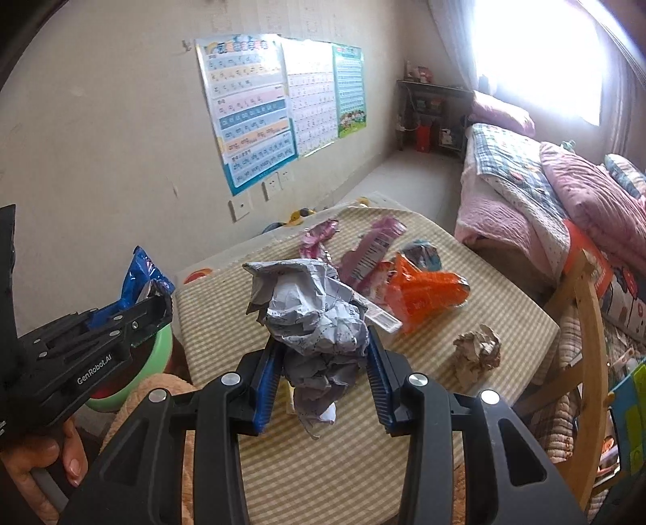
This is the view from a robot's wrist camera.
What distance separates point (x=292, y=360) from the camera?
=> about 0.105 m
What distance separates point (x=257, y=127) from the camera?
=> about 0.779 m
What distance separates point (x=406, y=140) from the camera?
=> about 2.171 m
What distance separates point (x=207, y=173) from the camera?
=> about 0.688 m
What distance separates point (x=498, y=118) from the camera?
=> about 1.351 m
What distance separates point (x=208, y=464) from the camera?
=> about 0.041 m
